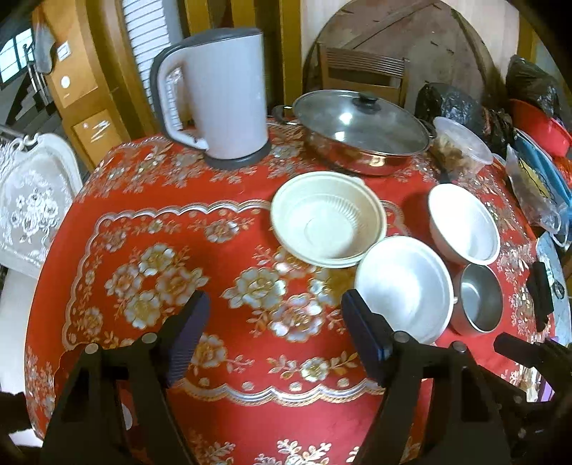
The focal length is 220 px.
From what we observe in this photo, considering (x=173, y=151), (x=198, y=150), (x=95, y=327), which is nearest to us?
(x=95, y=327)

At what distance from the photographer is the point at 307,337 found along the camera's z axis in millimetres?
226

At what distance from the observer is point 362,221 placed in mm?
296

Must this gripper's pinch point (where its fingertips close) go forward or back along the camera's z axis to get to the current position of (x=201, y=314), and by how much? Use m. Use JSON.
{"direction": "back", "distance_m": 0.029}

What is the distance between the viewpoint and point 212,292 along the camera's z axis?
26.1 centimetres

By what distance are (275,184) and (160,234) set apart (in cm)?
20.6

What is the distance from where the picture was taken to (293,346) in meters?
0.221

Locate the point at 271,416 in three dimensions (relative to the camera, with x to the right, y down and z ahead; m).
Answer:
(-0.004, 0.194, 0.176)

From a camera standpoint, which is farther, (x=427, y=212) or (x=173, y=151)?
(x=173, y=151)

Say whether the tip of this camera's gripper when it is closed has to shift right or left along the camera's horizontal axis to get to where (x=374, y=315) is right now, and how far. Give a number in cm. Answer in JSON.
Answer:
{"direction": "right", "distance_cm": 4.6}

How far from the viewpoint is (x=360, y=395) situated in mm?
182

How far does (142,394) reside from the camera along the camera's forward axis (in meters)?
0.044

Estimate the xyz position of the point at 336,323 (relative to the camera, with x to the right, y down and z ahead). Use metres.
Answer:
(0.071, 0.102, 0.233)

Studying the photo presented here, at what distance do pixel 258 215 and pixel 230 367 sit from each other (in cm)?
21.2

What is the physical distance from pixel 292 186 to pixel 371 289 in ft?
0.549

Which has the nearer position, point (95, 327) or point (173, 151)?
point (95, 327)

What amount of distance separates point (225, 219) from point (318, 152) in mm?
199

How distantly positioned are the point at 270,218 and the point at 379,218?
0.506 ft

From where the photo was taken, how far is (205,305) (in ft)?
0.355

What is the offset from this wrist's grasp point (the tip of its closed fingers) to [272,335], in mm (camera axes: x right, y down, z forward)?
(-3, 78, 99)

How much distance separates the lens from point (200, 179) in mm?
381

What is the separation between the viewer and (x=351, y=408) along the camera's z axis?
0.570 feet

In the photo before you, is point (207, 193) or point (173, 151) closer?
point (207, 193)

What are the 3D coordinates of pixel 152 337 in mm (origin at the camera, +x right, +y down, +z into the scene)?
(-49, 41, 72)

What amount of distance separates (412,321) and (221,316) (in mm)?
234

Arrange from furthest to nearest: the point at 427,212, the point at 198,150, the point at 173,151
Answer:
1. the point at 173,151
2. the point at 198,150
3. the point at 427,212

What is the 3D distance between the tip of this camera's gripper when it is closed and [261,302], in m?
0.131
